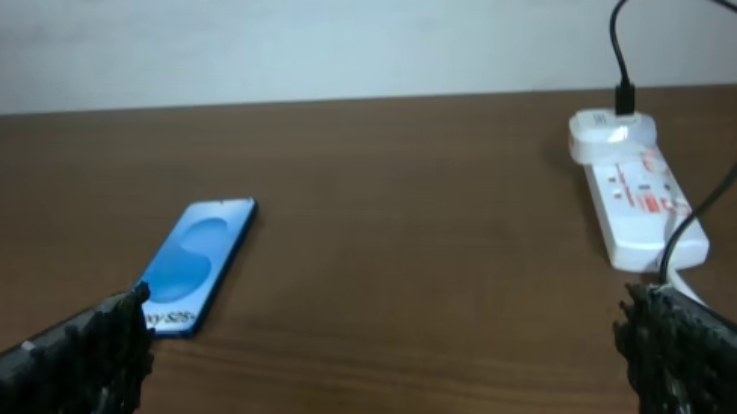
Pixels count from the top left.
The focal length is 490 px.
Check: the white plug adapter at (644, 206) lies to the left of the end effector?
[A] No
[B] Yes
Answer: A
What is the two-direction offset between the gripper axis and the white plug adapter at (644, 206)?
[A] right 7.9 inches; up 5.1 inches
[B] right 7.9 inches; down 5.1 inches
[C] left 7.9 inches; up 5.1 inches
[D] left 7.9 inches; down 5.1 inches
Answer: B
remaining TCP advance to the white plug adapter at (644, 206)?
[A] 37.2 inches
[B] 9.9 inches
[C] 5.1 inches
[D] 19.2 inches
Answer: B
